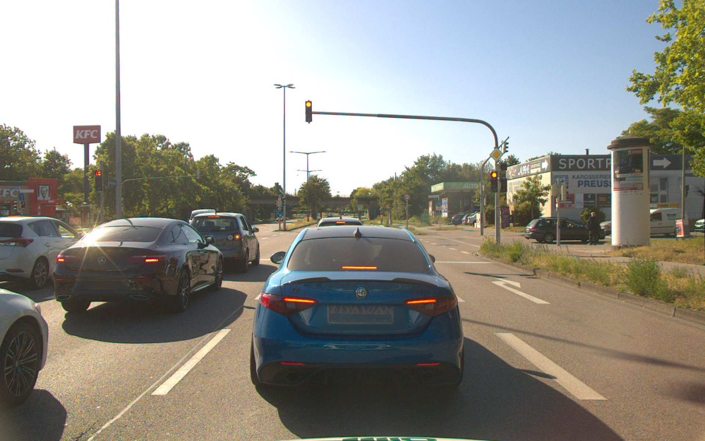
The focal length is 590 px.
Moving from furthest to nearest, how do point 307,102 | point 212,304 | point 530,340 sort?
point 307,102 → point 212,304 → point 530,340

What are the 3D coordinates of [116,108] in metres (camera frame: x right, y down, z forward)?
(-10.38, -4.43, 25.46)

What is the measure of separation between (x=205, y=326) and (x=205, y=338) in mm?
802

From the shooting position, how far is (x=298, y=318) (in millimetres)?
4578

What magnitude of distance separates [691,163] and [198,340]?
590 inches

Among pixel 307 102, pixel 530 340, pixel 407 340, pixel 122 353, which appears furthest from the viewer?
pixel 307 102

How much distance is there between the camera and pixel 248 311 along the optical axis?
9622mm

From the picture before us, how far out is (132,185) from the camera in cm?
7034

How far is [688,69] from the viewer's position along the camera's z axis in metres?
14.3

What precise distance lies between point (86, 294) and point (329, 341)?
5344mm

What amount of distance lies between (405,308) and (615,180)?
20710mm

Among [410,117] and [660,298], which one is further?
[410,117]

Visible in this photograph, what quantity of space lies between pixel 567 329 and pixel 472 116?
684 inches

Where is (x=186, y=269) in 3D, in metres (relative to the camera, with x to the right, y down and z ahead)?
(-2.81, 0.82, 9.72)

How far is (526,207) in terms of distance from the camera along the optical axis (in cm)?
5476

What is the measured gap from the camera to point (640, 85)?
2493cm

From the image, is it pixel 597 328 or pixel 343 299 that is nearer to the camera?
pixel 343 299

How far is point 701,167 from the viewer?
1633 centimetres

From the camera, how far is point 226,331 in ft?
26.0

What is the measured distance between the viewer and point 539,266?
17.5 m

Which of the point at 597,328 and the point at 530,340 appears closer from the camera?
the point at 530,340

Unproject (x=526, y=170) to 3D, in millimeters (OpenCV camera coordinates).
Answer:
(17777, -4684, 62618)

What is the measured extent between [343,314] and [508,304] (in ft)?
22.4
